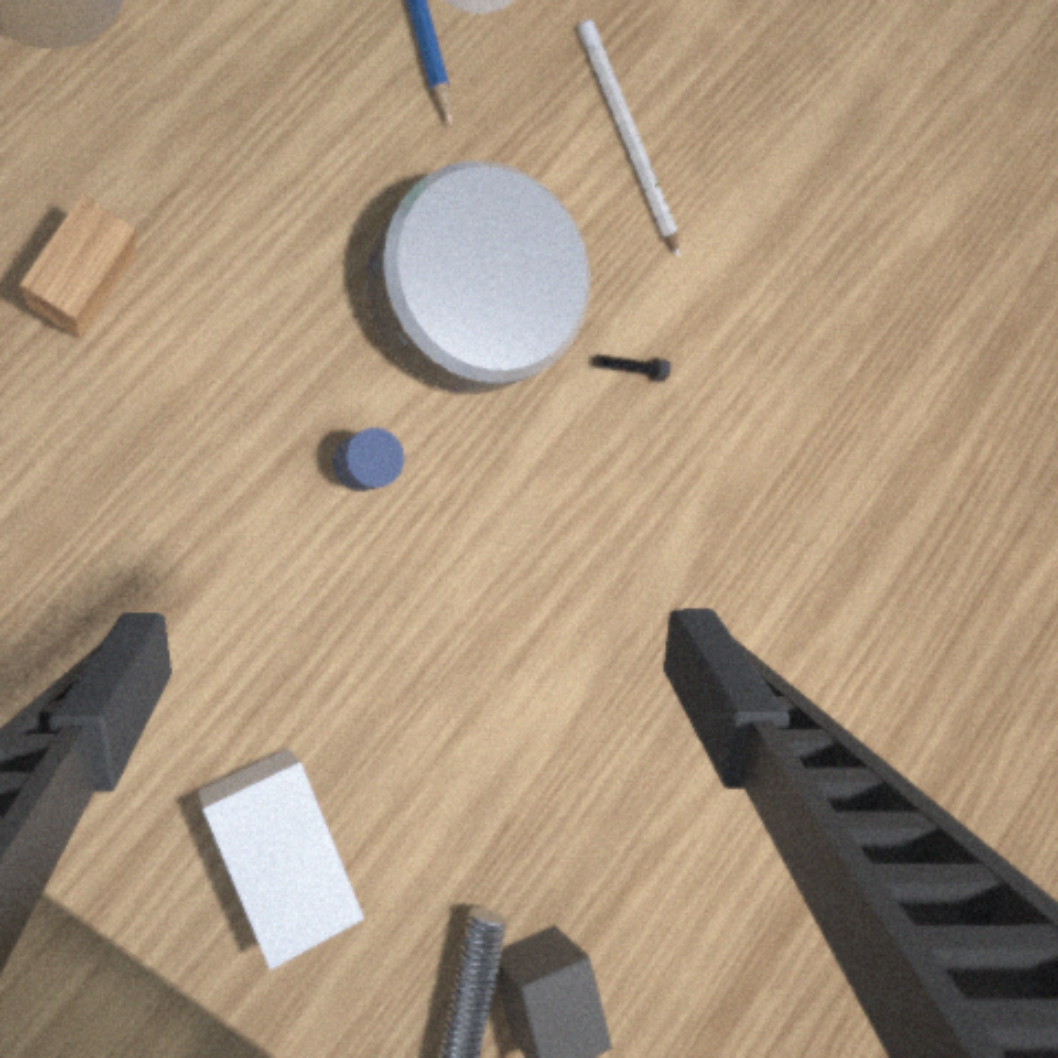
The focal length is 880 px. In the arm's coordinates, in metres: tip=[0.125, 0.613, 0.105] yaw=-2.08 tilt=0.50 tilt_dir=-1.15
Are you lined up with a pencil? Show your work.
Pencil: at (629, 133)
Spot straight below the gripper: (252, 588)
Gap right in the picture: about 0.163 m
Gap up in the picture: about 0.195 m
Picture right, in the arm's axes = (cos(yaw), sin(yaw)) = (cos(-2.08), sin(-2.08)) = (-0.487, -0.873)
Picture up, in the arm's axes = (-sin(yaw), cos(yaw)) = (0.873, -0.487)
Move = gap right * picture right + gap up * picture up = 0.163 * (-0.487, -0.873) + 0.195 * (0.873, -0.487) = (0.091, -0.237) m
New position = tip + move = (0.125, 0.613) + (0.091, -0.237) = (0.216, 0.376) m
Distance to move = sqrt(0.091^2 + (-0.237)^2) = 0.254 m
Lined up (within 0.02 m)? 0.254 >= 0.02, so no
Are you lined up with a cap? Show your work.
Cap: at (369, 459)
Spot straight below the gripper: (252, 588)
Gap right in the picture: about 0.040 m
Gap up in the picture: about 0.047 m
Picture right, in the arm's axes = (cos(yaw), sin(yaw)) = (cos(-2.08), sin(-2.08)) = (-0.487, -0.873)
Picture up, in the arm's axes = (-sin(yaw), cos(yaw)) = (0.873, -0.487)
Move = gap right * picture right + gap up * picture up = 0.040 * (-0.487, -0.873) + 0.047 * (0.873, -0.487) = (0.022, -0.058) m
New position = tip + move = (0.125, 0.613) + (0.022, -0.058) = (0.147, 0.555) m
Distance to move = sqrt(0.022^2 + (-0.058)^2) = 0.062 m
Lined up (within 0.02 m)? 0.062 >= 0.02, so no
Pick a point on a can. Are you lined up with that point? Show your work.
Can: at (479, 278)
Spot straight below the gripper: (252, 588)
Gap right in the picture: about 0.081 m
Gap up in the picture: about 0.116 m
Picture right, in the arm's axes = (cos(yaw), sin(yaw)) = (cos(-2.08), sin(-2.08)) = (-0.487, -0.873)
Picture up, in the arm's axes = (-sin(yaw), cos(yaw)) = (0.873, -0.487)
Move = gap right * picture right + gap up * picture up = 0.081 * (-0.487, -0.873) + 0.116 * (0.873, -0.487) = (0.062, -0.127) m
New position = tip + move = (0.125, 0.613) + (0.062, -0.127) = (0.187, 0.486) m
Distance to move = sqrt(0.062^2 + (-0.127)^2) = 0.141 m
Lined up (within 0.02 m)? 0.141 >= 0.02, so no
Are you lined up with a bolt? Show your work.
Bolt: at (474, 984)
Spot straight below the gripper: (252, 588)
Gap right in the picture: about 0.082 m
Gap up in the picture: about -0.153 m
Picture right, in the arm's axes = (cos(yaw), sin(yaw)) = (cos(-2.08), sin(-2.08)) = (-0.487, -0.873)
Picture up, in the arm's axes = (-sin(yaw), cos(yaw)) = (0.873, -0.487)
Move = gap right * picture right + gap up * picture up = 0.082 * (-0.487, -0.873) + (-0.153) * (0.873, -0.487) = (-0.174, 0.003) m
New position = tip + move = (0.125, 0.613) + (-0.174, 0.003) = (-0.049, 0.616) m
Distance to move = sqrt((-0.174)^2 + 0.003^2) = 0.174 m
Lined up (within 0.02 m)? 0.174 >= 0.02, so no
